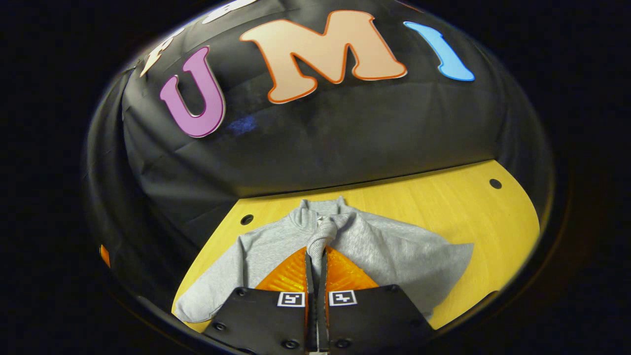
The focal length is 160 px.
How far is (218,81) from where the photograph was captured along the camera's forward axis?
0.289m

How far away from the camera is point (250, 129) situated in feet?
1.319

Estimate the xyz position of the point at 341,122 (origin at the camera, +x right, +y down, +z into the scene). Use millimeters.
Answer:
(65, -171, 378)

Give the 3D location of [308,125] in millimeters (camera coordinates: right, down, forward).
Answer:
(-19, -166, 392)

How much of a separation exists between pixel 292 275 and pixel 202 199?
62.7cm

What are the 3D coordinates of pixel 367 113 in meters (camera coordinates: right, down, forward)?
(0.130, -0.194, 0.353)

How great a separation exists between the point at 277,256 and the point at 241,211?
303 mm

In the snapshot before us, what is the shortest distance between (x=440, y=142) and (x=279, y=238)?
1.837 ft

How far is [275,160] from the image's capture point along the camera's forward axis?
0.469 m

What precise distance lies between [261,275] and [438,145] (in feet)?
2.007

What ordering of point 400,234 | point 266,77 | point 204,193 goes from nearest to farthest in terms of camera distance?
point 400,234 → point 266,77 → point 204,193

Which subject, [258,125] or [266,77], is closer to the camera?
[266,77]

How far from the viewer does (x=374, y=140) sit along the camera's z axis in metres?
0.394

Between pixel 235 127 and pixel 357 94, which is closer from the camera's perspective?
pixel 357 94

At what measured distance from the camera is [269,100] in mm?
349

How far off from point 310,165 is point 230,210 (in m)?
0.407

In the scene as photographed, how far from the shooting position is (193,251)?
1.947ft

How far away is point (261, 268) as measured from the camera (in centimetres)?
30.2

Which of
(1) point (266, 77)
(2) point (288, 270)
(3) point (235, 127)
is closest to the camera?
(2) point (288, 270)

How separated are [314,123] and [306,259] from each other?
366 millimetres

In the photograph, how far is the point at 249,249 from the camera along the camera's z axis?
37.1 cm

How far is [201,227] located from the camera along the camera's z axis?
587 mm
